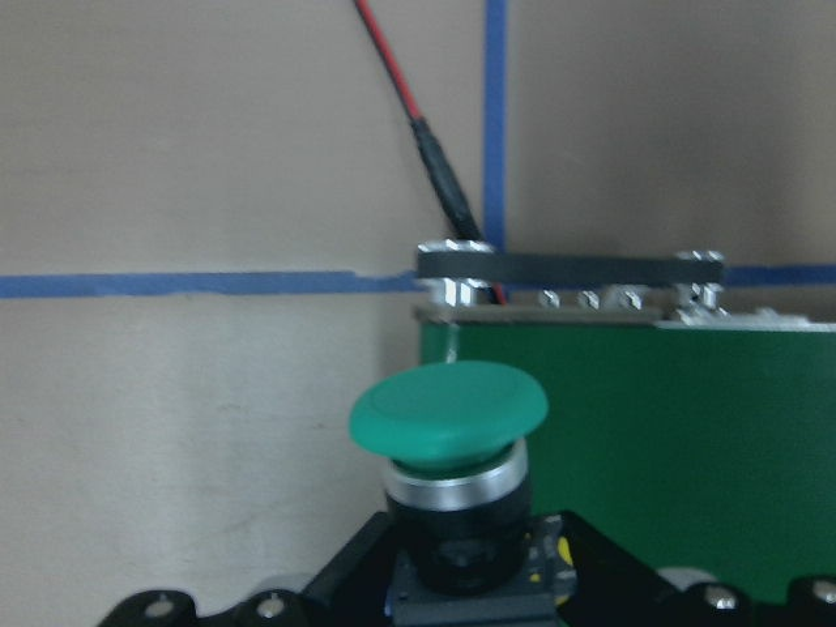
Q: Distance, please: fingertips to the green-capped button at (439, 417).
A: Close to 2 in.
